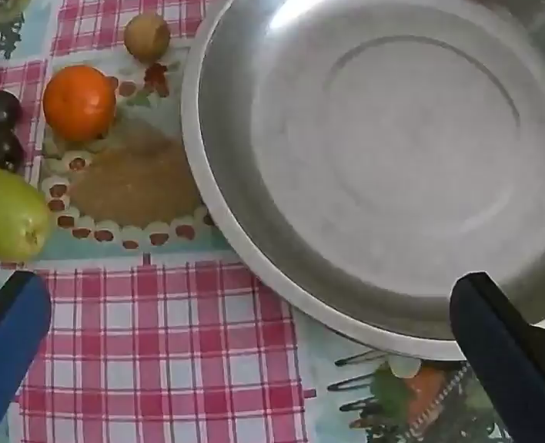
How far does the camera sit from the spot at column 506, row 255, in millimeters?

About 205 millimeters.

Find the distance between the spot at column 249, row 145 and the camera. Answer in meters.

It's about 0.220 meters away.

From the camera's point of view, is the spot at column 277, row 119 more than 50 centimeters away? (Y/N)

N

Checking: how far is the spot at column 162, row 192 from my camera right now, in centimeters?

It's roughly 21.7 centimeters from the lens.

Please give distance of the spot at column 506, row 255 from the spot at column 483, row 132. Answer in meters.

That's roughly 0.067 meters.

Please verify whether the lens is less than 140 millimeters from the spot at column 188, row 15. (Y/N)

N

